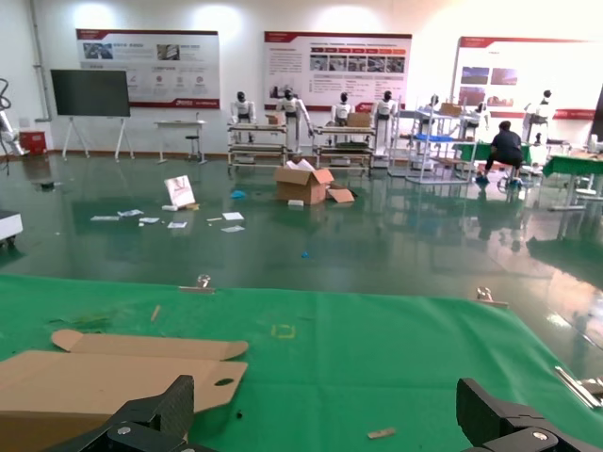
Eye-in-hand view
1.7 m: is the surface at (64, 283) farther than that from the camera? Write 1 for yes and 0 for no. 0
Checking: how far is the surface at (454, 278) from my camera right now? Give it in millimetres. Approximately 2939 mm
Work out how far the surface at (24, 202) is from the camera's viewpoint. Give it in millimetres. Approximately 4259 mm
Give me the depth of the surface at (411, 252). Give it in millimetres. Approximately 3388 mm
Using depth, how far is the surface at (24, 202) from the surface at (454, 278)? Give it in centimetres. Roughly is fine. Approximately 470 cm
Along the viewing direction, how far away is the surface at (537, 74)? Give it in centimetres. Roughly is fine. Approximately 645 cm
